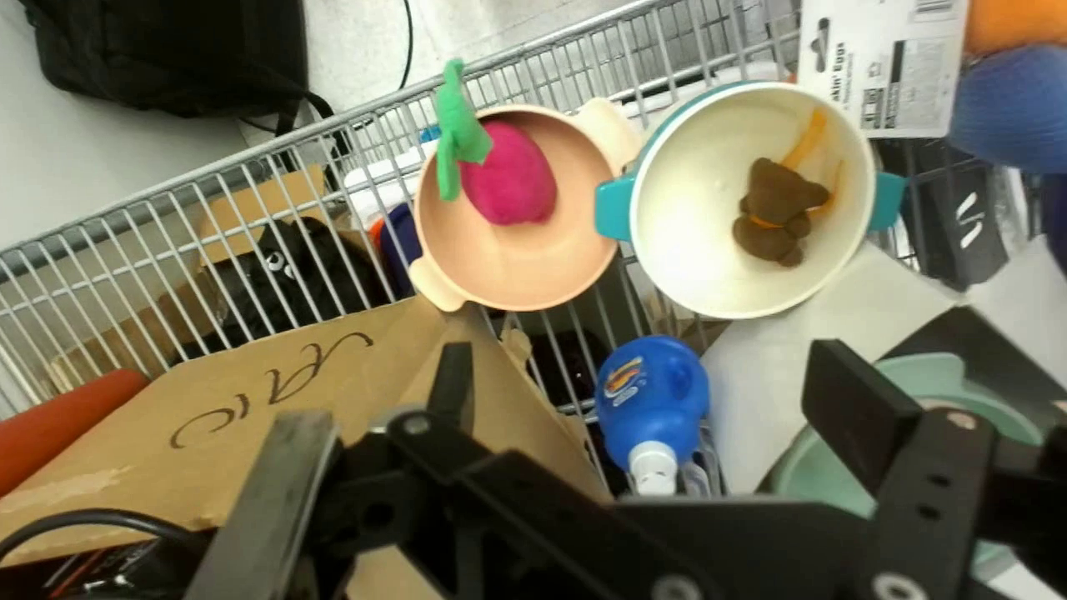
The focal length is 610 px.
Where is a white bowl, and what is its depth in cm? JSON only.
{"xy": [684, 242], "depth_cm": 36.9}
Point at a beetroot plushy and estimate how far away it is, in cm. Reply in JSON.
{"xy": [510, 180], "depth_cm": 33.0}
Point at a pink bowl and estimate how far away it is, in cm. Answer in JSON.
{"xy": [534, 272], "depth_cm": 38.5}
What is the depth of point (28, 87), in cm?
75.9
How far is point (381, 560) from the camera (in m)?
0.259
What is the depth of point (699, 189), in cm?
36.5
